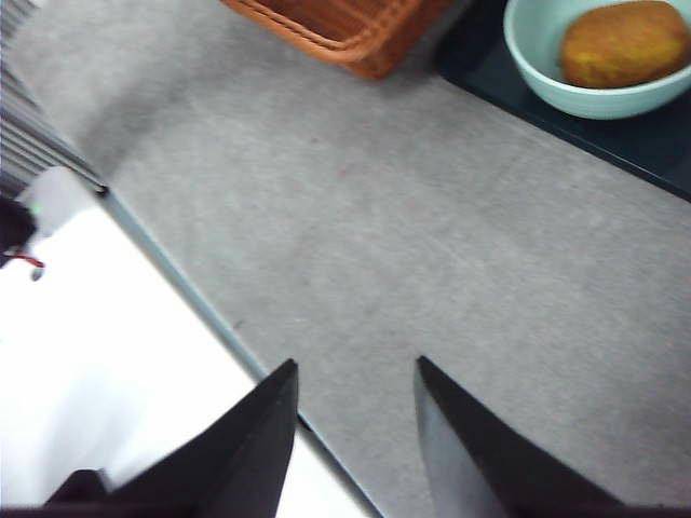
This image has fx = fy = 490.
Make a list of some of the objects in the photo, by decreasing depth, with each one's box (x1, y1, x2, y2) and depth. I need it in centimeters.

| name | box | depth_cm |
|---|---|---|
| brown wicker basket | [221, 0, 450, 79] | 32.4 |
| light green bowl | [504, 0, 691, 120] | 31.2 |
| black tray | [436, 0, 691, 201] | 29.4 |

